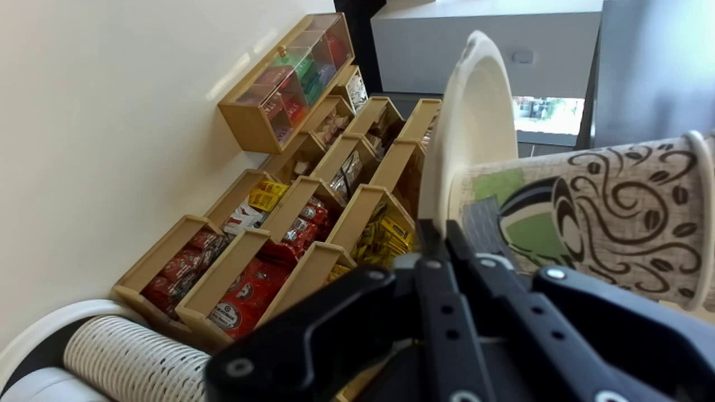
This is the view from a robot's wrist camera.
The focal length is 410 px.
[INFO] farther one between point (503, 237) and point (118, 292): point (118, 292)
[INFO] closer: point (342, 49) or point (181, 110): point (181, 110)
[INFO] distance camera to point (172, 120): 65.8 cm
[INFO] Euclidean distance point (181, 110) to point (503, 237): 60.8 cm
